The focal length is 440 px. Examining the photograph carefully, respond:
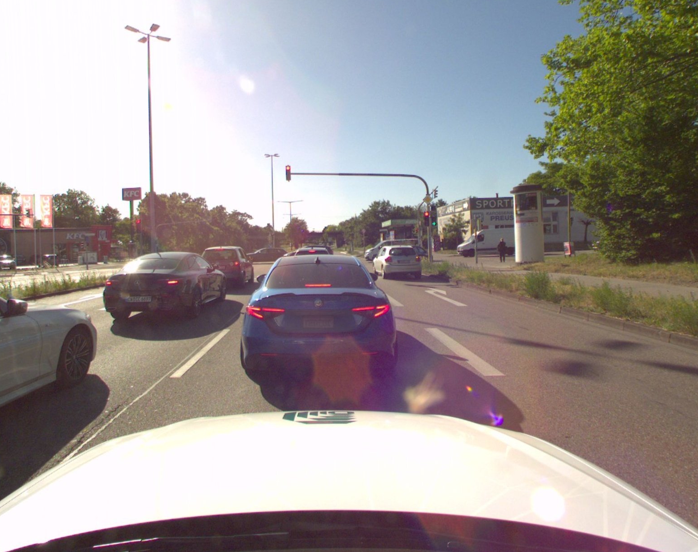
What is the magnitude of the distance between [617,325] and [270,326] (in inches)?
268

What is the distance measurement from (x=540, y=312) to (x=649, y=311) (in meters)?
2.09

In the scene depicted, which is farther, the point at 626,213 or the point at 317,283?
the point at 626,213

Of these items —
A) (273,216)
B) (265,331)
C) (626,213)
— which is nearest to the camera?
(265,331)

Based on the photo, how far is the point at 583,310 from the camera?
377 inches

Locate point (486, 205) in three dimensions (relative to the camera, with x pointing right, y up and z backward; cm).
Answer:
(1681, 886, -5578)

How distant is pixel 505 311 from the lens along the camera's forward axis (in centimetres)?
1047

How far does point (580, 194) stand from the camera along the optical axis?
16.6m

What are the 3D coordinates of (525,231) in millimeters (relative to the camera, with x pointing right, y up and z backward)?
(8837, 2331, -23047)

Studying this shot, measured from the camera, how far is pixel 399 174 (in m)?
24.7

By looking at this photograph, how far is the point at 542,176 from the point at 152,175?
73620mm

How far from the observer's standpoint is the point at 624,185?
1594cm

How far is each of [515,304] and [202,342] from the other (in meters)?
8.15

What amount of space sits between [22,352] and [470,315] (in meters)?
8.26

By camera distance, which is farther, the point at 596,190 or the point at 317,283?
the point at 596,190

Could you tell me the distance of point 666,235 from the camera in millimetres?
14759

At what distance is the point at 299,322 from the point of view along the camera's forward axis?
15.8 ft

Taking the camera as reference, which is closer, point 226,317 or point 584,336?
point 584,336

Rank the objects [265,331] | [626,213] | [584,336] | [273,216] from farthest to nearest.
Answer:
[273,216] → [626,213] → [584,336] → [265,331]

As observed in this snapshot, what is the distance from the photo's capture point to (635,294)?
10383mm

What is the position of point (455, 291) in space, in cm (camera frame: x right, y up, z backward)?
(344, -46, -1505)

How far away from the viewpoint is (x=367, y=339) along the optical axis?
4.70m

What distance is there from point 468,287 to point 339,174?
11.4m
